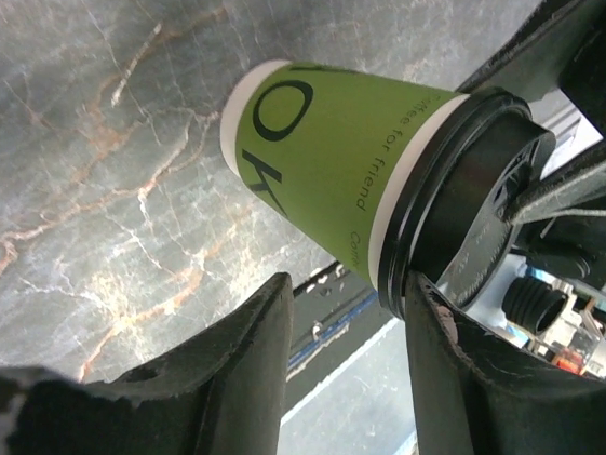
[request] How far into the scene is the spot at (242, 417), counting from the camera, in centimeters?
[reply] 7.9 cm
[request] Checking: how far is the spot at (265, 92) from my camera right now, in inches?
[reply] 7.5 in
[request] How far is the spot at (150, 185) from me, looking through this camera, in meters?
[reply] 0.197 m
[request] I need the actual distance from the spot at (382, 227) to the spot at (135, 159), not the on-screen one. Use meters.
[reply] 0.104 m
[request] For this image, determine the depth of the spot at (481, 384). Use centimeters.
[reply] 6.2 cm
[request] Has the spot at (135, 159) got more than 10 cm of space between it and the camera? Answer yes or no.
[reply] yes
